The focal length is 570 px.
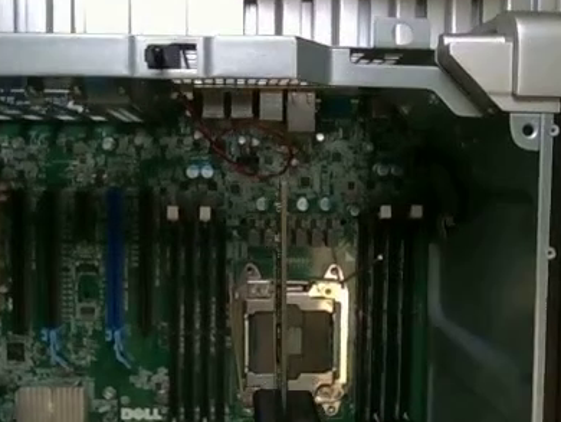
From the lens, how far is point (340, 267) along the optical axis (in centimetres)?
38.6

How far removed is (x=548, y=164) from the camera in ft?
0.781

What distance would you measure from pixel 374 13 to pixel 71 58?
249 mm

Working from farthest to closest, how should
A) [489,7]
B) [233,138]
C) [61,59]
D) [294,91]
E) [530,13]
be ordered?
1. [489,7]
2. [233,138]
3. [294,91]
4. [530,13]
5. [61,59]

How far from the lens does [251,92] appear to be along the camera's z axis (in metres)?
0.355

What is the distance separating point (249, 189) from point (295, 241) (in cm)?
4.6

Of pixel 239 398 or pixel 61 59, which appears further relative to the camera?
pixel 239 398

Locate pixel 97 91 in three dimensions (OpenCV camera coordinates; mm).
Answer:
(-84, -55, 252)

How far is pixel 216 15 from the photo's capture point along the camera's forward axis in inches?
15.13

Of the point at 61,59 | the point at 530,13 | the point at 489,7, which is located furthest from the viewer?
the point at 489,7

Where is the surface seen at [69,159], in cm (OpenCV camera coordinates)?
(-13.9, -3.4, 36.3)

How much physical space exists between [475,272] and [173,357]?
0.198 metres

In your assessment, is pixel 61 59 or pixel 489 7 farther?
pixel 489 7

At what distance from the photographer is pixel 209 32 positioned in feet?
1.261

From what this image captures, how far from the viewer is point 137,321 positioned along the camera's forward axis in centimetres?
37.3

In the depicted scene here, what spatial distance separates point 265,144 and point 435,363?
0.183 meters

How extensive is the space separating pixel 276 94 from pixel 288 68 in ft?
0.409

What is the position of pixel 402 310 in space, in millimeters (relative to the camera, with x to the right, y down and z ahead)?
(82, 67, 391)

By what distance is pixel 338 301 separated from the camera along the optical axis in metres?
0.386

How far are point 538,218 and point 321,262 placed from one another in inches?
6.60

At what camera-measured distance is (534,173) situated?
0.799ft

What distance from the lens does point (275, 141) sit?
0.376 meters

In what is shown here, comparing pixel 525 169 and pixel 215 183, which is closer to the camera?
pixel 525 169
